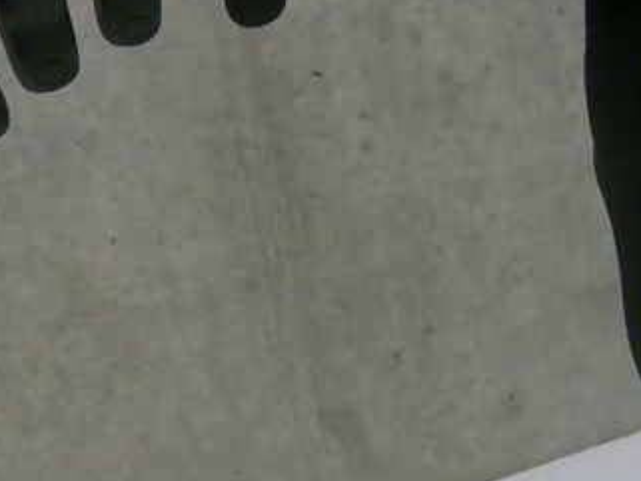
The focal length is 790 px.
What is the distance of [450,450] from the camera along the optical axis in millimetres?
770

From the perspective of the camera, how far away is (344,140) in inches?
28.95

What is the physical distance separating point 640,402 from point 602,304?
11.7 centimetres

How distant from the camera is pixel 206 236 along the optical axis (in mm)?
693

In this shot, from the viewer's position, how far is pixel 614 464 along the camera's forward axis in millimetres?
767

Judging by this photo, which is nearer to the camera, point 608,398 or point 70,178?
point 70,178

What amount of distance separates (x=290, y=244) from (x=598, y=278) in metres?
0.334

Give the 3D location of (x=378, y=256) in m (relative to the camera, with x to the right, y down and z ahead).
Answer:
(0.054, 0.016, 0.746)

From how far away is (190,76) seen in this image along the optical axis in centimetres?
68.9

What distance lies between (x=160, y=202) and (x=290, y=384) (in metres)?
0.203

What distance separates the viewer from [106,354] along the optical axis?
0.663 metres

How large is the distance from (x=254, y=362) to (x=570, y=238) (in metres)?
0.350

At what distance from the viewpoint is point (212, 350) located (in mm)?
694

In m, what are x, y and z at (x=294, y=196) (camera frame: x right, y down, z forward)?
(-0.024, -0.039, 0.719)

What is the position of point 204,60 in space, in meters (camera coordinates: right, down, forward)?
(-0.101, -0.155, 0.694)

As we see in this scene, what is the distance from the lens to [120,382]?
2.188 feet

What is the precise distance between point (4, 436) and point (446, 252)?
0.437 m

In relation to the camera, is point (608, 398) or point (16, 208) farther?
point (608, 398)

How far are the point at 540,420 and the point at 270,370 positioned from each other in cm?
29.4

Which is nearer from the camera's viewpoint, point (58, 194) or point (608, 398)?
point (58, 194)

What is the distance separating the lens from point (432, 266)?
2.506 feet
